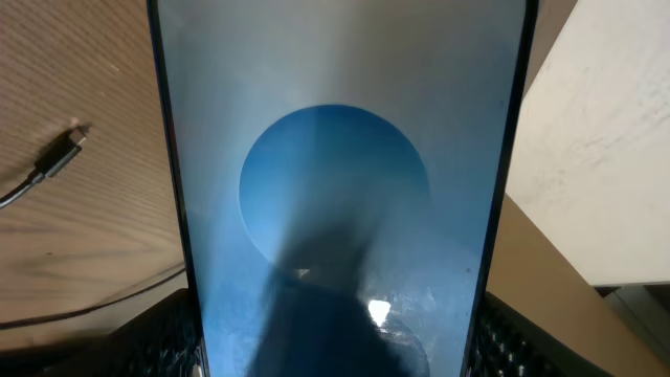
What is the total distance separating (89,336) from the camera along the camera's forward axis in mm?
440

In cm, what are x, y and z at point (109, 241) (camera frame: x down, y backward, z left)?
(4.5, -29.3, 19.9)

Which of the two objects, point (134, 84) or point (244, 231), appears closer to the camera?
point (244, 231)

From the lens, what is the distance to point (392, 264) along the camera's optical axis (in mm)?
82

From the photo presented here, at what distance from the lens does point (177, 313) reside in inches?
3.17

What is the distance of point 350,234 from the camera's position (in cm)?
7.9

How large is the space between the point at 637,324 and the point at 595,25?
0.677m

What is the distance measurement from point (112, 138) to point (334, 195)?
0.192 meters

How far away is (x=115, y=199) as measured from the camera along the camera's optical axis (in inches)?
9.96

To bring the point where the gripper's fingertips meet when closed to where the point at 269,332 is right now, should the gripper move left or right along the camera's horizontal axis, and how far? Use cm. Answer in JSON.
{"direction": "left", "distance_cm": 1.8}

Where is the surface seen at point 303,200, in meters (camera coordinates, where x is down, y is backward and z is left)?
(0.003, -0.077, 0.008)

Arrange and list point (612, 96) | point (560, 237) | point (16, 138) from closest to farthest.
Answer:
1. point (16, 138)
2. point (612, 96)
3. point (560, 237)

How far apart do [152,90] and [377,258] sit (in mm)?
177

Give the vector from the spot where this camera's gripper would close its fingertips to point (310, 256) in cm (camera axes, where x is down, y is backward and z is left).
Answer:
(-1.8, 1.3, 0.6)

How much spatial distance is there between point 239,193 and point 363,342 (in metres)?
0.052

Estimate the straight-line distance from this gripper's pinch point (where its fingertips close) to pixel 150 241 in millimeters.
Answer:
295

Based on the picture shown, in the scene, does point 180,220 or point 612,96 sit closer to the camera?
point 180,220

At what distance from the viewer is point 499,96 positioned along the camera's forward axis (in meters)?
0.068

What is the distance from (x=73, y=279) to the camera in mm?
312

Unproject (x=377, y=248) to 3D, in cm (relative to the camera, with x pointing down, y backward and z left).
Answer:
(1.4, -8.1, -0.9)

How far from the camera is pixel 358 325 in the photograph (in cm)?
9.0

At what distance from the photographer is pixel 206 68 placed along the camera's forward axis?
6.9 centimetres

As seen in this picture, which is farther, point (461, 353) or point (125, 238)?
point (125, 238)

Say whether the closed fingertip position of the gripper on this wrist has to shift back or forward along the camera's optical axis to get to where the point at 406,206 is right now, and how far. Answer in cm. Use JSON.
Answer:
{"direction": "back", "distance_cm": 1.9}

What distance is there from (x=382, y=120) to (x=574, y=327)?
0.908 m

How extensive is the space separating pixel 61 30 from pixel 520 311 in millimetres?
906

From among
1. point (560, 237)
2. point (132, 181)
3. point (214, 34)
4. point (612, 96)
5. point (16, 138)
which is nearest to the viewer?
point (214, 34)
